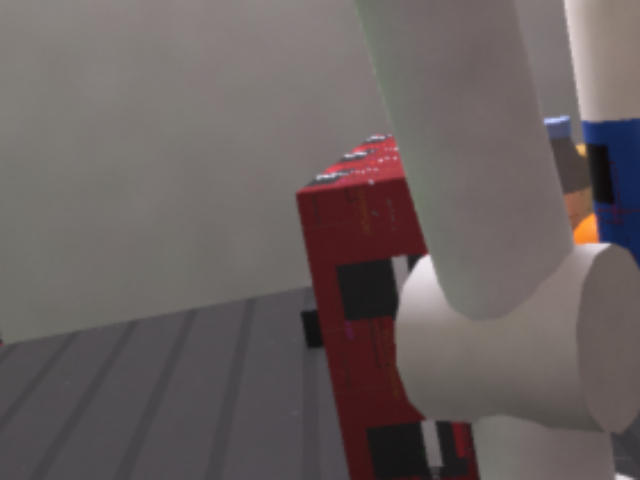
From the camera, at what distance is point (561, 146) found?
0.816 meters

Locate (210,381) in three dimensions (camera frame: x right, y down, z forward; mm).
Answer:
(-80, 104, 801)

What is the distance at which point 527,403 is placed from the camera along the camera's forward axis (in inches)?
14.28

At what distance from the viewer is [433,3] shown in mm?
325

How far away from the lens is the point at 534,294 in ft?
1.175

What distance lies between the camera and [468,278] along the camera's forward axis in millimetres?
362

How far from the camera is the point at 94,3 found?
123.4 cm

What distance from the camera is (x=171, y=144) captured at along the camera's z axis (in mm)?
1264

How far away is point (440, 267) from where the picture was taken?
37.1 centimetres

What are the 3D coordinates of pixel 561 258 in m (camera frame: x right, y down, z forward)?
(0.084, 0.007, 0.362)

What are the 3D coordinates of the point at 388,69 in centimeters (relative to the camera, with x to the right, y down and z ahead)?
(2.2, -5.6, 34.3)

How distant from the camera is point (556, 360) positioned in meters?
0.348
